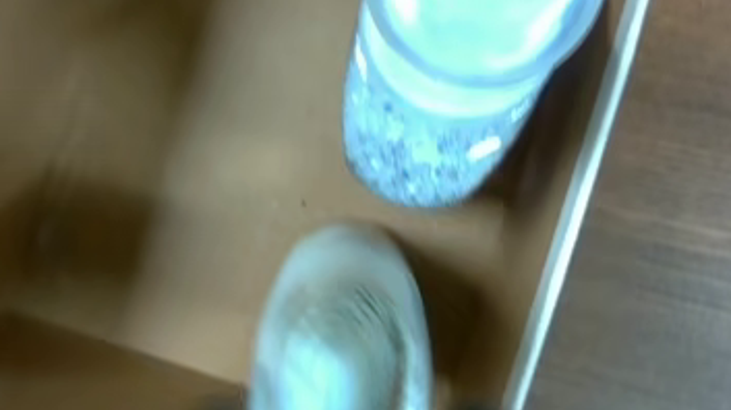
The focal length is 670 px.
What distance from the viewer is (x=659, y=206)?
257mm

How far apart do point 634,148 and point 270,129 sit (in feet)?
0.463

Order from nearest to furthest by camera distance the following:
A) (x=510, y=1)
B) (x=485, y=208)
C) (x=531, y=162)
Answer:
(x=510, y=1)
(x=531, y=162)
(x=485, y=208)

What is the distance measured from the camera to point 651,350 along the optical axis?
26.1cm

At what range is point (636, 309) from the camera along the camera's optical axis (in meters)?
0.260

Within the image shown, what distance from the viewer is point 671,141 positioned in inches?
10.07

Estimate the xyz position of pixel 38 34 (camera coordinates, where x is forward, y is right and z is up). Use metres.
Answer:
(0.232, -0.114, 0.060)

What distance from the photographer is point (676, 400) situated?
10.29 inches

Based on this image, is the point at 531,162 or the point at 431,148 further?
the point at 531,162

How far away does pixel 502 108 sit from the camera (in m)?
0.140

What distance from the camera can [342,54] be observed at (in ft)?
0.852

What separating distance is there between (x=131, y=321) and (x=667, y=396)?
21.3cm

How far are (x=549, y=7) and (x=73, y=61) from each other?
21.2 cm

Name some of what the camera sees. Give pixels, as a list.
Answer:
- white tube [340, 390]

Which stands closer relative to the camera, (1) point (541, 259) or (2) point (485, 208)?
(1) point (541, 259)

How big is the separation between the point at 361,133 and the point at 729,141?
170 millimetres

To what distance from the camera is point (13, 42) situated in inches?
8.67

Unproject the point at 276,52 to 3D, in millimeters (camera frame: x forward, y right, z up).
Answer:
(261, -35, 60)
